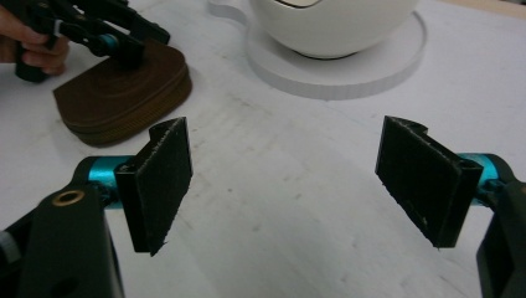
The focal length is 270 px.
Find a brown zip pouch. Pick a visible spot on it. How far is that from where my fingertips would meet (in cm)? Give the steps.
Where the fingertips would meet: pixel (283, 164), depth ≈ 11.2 cm
Brown zip pouch: pixel (115, 98), depth ≈ 21.0 cm
Forward = object depth - fingertip depth = 21.0 - 11.2 = 9.8 cm
Right of the fingertips ≈ -12.3 cm
Down from the fingertips ≈ -4.6 cm
Distance = √(forward² + right² + down²) = √(9.8² + (-12.3)² + (-4.6)²) = 16.4 cm
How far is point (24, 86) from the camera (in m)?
0.282
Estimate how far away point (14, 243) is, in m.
0.061
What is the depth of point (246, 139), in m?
0.201
